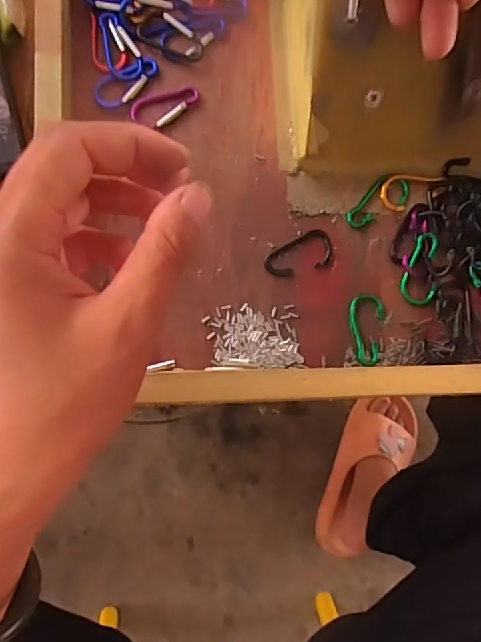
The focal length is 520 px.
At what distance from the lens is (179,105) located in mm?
329

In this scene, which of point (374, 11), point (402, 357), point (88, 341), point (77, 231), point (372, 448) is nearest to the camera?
point (88, 341)

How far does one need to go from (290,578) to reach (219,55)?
71.9 centimetres

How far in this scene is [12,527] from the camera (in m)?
0.176

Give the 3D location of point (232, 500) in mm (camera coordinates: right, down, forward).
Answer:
(-13, 277, 784)

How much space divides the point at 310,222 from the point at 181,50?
13.7 centimetres

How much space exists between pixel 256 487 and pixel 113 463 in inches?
8.75

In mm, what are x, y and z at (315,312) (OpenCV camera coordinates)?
(46, -5, 318)

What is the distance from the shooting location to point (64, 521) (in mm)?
766

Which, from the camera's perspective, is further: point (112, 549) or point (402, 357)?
point (112, 549)

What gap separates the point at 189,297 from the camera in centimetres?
31.4

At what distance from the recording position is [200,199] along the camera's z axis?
19.3 centimetres

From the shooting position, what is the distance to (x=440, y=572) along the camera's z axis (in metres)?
0.412

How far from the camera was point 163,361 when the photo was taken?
0.303 metres

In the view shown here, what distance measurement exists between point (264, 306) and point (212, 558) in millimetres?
591

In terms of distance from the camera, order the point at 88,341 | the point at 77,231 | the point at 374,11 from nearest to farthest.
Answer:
1. the point at 88,341
2. the point at 77,231
3. the point at 374,11

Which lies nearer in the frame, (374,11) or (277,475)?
(374,11)

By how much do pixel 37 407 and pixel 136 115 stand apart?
0.224m

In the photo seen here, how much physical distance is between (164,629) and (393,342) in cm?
65.8

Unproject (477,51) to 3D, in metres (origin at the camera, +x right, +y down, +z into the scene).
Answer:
(0.124, -0.141, 0.278)

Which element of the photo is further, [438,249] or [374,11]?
[438,249]

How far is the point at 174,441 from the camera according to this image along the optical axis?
788 mm

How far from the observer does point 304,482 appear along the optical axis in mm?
803
